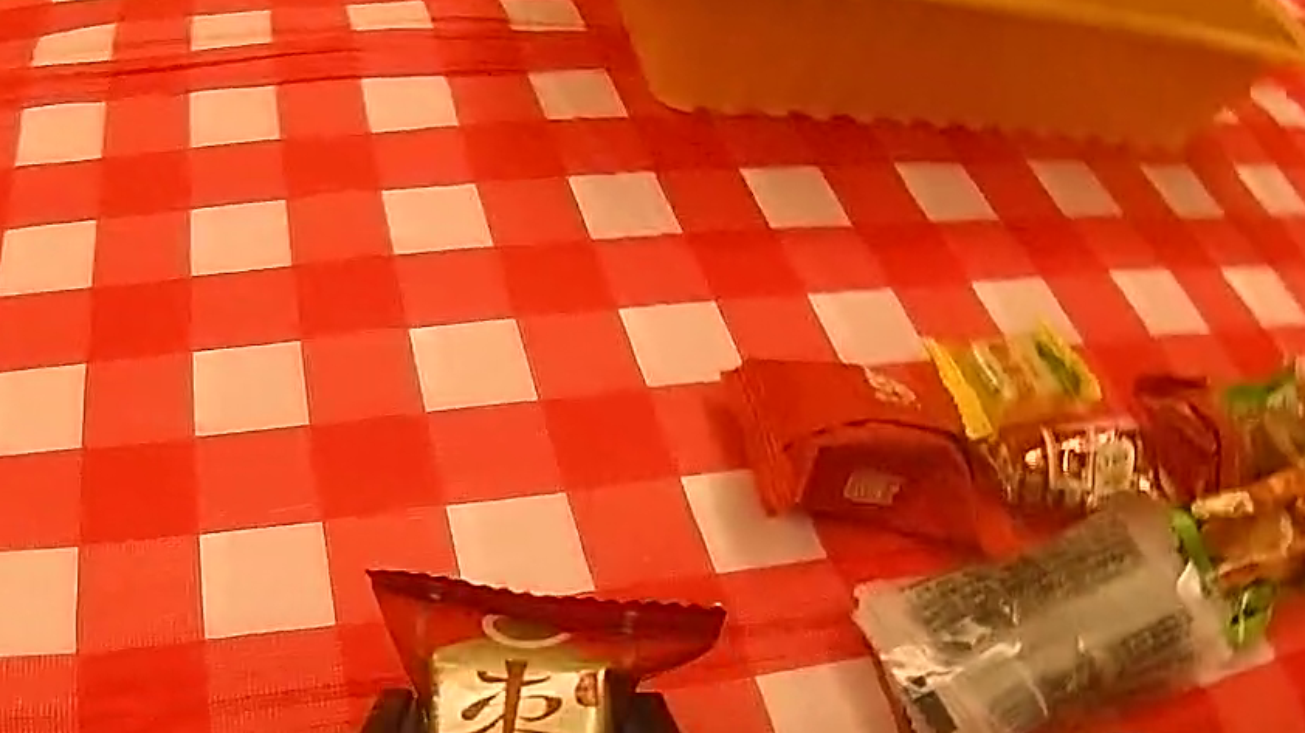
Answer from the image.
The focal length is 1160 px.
**Question:** Can you tell me which is farther away, the red snack packet at x=868, y=445 or the red checkered cloth?
A: the red snack packet B: the red checkered cloth
**Answer:** B

**Question:** How wide does the hand have to open to take the red snack packet at x=868, y=445?
A: 11.4 cm B: 7.7 cm C: 3.5 cm D: 5.2 cm
**Answer:** C

